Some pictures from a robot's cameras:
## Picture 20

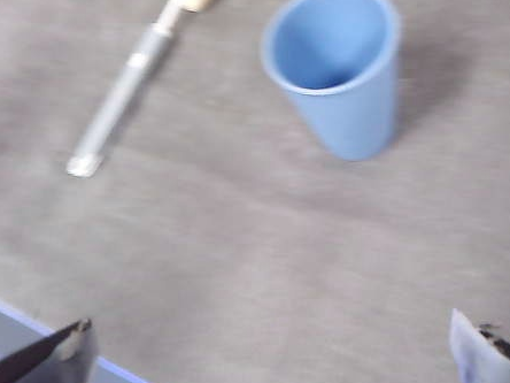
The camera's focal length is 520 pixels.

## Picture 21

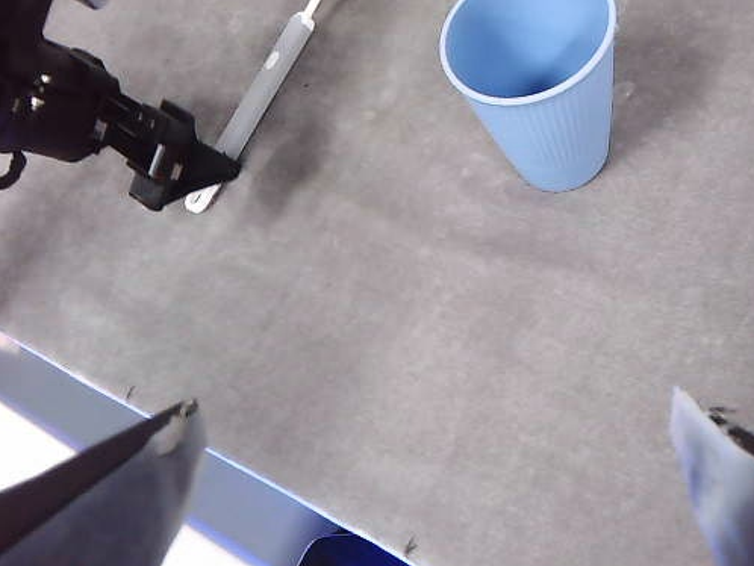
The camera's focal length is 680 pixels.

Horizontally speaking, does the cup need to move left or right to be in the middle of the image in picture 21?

left

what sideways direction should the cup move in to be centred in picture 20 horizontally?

left

